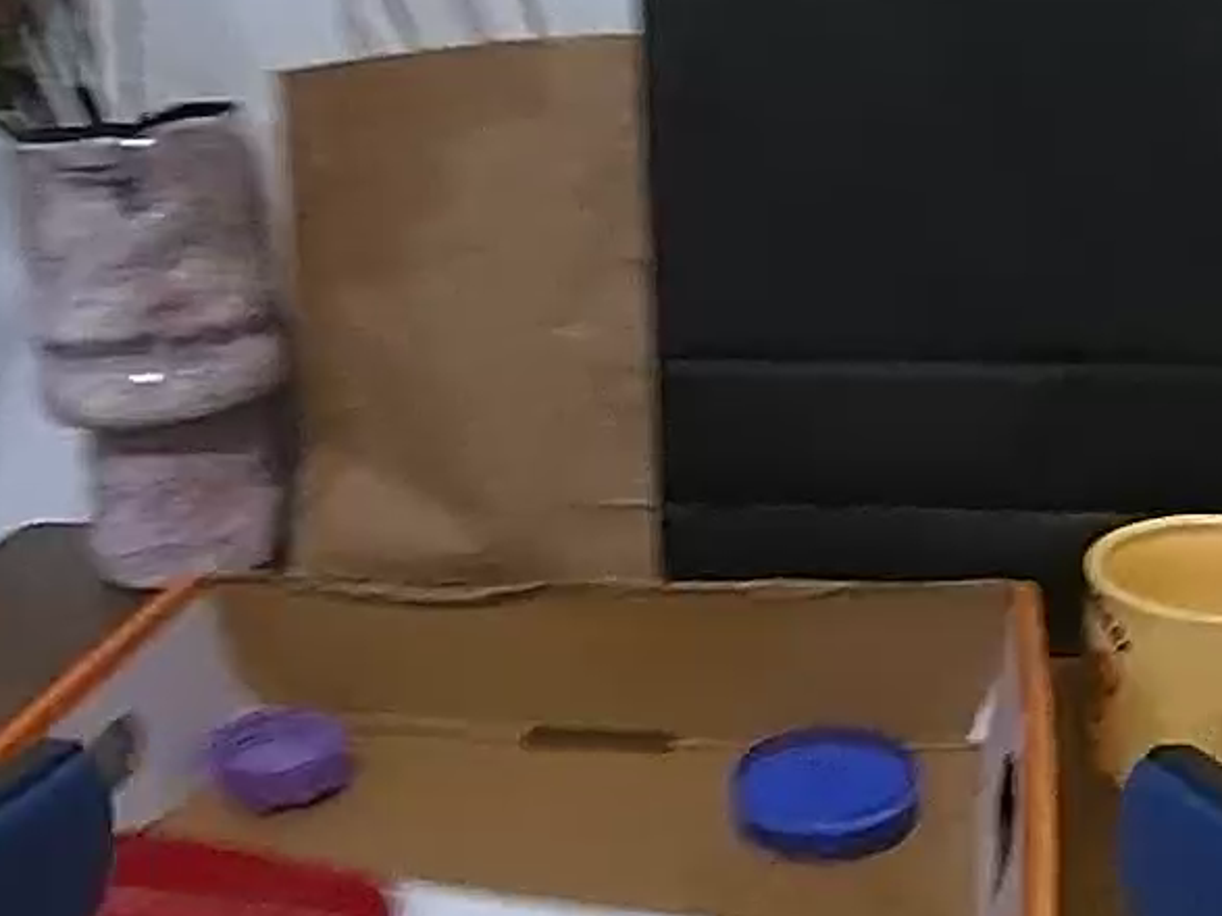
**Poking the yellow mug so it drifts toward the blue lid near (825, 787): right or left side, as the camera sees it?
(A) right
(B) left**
(A)

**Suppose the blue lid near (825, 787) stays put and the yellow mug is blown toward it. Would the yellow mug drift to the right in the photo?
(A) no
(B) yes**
(A)

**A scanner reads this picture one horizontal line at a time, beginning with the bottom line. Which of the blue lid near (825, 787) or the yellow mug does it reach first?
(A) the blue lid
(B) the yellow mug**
(A)

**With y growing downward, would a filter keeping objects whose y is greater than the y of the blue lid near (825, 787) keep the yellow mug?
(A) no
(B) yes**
(A)

